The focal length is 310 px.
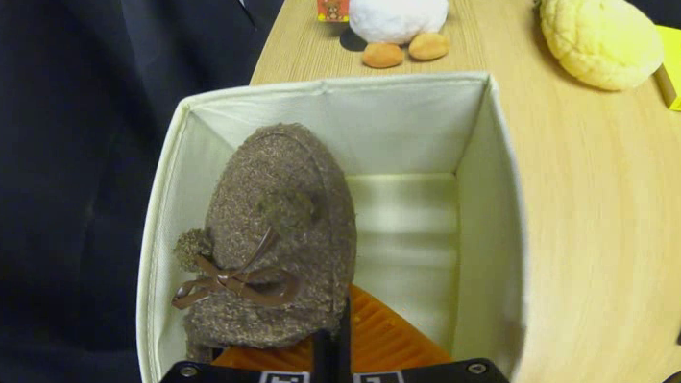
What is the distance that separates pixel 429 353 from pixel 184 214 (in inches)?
6.15

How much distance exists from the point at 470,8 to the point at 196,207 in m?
0.470

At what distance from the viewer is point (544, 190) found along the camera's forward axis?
28.0cm

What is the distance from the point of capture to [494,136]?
15.0 centimetres

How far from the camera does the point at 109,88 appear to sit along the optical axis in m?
0.478

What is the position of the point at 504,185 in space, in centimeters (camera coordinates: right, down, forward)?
(8.0, -0.2, 14.0)

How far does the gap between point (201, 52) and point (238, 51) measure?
0.106 m

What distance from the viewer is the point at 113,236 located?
1.655ft

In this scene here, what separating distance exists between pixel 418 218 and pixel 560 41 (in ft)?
0.955

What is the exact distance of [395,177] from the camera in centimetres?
29.5

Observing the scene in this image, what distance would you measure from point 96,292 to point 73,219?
0.556ft

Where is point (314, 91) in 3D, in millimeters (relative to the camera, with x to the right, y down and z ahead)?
(-14, -63, 165)

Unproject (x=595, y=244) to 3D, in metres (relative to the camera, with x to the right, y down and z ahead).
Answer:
(0.270, 0.073, 0.249)

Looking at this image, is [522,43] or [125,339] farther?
[125,339]

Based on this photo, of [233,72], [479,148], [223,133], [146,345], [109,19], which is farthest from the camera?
[233,72]

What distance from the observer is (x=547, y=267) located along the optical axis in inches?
10.13

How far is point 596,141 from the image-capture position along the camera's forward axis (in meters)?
0.277

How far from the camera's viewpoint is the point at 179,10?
20.42 inches

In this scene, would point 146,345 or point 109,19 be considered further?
point 109,19

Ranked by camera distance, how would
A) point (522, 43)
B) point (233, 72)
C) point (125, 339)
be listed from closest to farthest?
point (522, 43) < point (125, 339) < point (233, 72)

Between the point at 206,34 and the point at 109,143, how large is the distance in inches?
14.65

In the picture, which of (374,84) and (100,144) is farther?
(100,144)

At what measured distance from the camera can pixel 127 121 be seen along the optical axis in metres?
0.537
